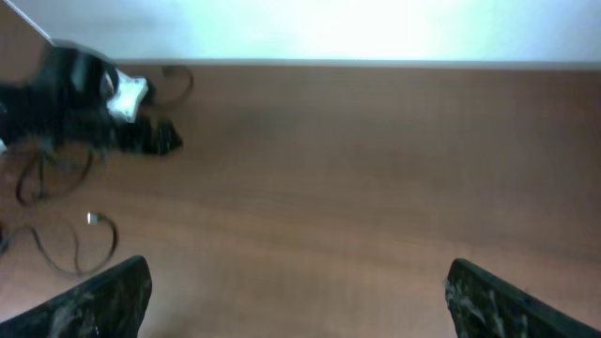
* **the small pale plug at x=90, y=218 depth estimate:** 698 millimetres
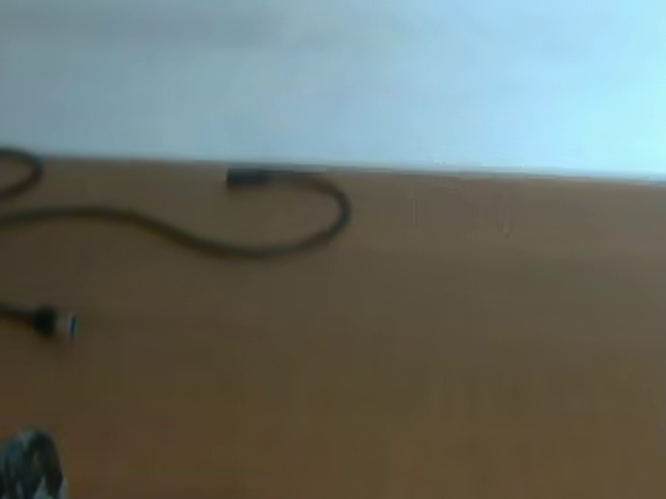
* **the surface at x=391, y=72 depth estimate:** 596 millimetres
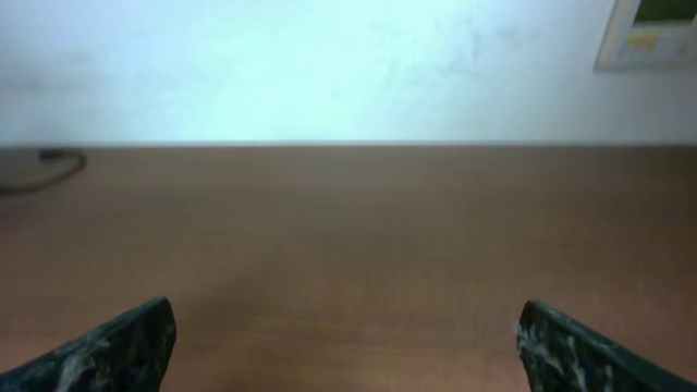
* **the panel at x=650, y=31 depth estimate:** 518 millimetres
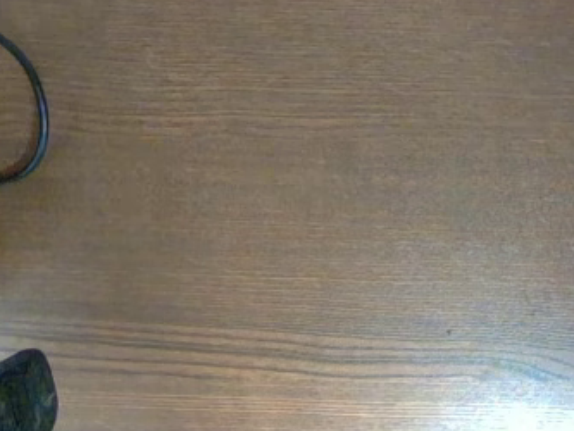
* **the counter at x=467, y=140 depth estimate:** 389 millimetres
